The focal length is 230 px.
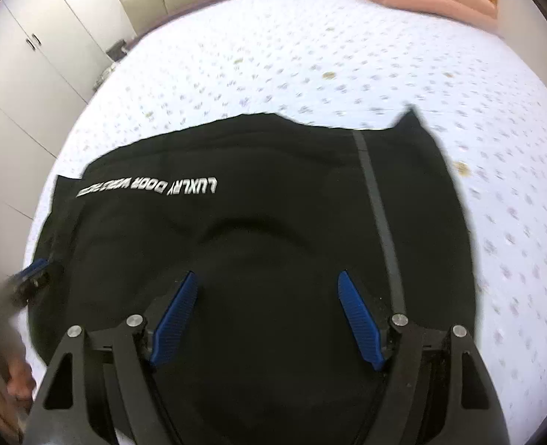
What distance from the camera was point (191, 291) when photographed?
4.10 inches

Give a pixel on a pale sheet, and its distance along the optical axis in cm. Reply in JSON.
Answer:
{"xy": [380, 54], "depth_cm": 29.2}

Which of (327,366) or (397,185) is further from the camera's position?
(397,185)

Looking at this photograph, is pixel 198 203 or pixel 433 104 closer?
pixel 198 203

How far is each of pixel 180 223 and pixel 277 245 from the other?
0.219 ft

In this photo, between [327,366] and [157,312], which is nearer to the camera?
[157,312]

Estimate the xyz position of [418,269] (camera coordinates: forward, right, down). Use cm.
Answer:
(12.8, 9.7, 3.2)

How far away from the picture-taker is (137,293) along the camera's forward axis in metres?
0.121

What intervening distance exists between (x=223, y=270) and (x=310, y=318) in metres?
0.057

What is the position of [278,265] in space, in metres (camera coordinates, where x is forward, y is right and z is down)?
(0.131, 0.003, 0.025)

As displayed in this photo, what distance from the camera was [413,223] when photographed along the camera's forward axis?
143 mm

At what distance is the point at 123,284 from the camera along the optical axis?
0.400 ft

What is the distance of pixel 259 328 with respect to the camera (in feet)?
0.364

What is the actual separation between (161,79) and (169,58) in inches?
5.94

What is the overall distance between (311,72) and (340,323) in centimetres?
34.3

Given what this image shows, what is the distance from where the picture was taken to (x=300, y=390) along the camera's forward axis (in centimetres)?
9.2

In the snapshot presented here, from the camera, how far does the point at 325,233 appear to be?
0.469 feet

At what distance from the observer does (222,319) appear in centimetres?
11.3
